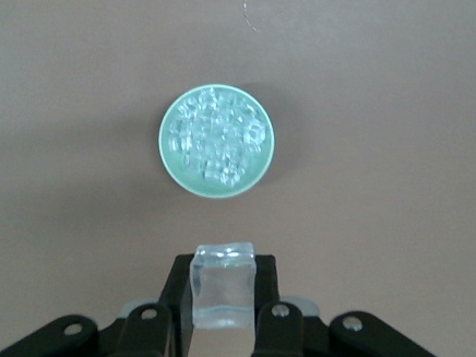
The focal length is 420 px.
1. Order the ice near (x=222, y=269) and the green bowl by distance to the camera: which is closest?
the ice
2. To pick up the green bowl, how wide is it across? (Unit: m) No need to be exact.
0.13 meters
